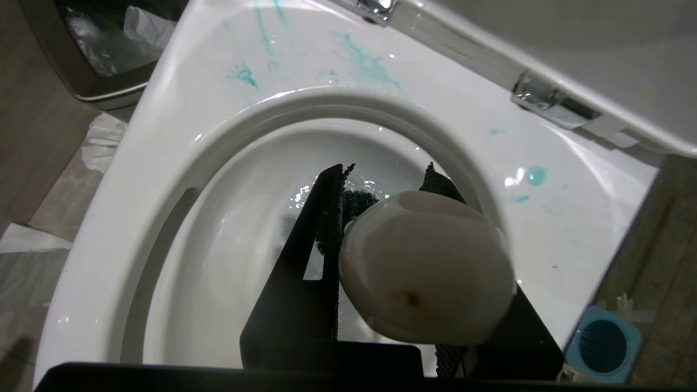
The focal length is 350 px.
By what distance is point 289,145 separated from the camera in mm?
349

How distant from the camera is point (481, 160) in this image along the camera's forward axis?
0.282 meters

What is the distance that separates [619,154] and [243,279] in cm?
38.0

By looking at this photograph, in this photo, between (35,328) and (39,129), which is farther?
(35,328)

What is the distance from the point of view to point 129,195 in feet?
0.833

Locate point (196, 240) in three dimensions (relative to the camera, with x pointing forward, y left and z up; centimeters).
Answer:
(33.6, 14.8, -4.2)

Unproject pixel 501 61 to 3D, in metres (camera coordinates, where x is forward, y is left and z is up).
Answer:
(0.255, -0.109, 0.098)

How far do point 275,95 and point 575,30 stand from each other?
20.2 cm

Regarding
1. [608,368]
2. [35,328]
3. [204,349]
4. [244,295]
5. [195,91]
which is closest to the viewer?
[195,91]

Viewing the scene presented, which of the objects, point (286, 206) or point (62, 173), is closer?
point (286, 206)

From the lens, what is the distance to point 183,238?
0.318 m

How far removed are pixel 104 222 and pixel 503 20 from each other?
0.307m

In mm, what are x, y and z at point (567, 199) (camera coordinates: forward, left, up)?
(287, -177, -2)

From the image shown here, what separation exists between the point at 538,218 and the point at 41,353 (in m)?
0.379

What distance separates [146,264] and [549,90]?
1.097ft

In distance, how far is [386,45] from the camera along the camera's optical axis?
0.276 metres

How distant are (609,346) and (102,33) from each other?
0.826m

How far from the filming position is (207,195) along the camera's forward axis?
1.067 feet

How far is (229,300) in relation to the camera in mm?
383

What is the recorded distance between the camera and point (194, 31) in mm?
262

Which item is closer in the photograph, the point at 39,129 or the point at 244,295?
the point at 244,295

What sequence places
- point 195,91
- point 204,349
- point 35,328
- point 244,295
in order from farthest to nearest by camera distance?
point 35,328, point 244,295, point 204,349, point 195,91

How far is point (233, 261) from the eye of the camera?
38.4 cm
